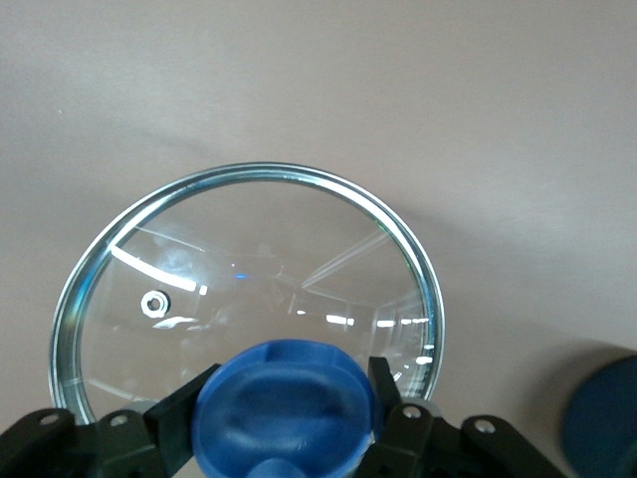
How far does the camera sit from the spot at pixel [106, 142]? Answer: 32.7 cm
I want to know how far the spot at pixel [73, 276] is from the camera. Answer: 18.0 cm
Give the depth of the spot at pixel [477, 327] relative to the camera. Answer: 37.8 cm
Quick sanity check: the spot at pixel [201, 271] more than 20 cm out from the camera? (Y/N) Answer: Y
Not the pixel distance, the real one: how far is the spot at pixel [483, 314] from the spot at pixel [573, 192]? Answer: 14.1 cm
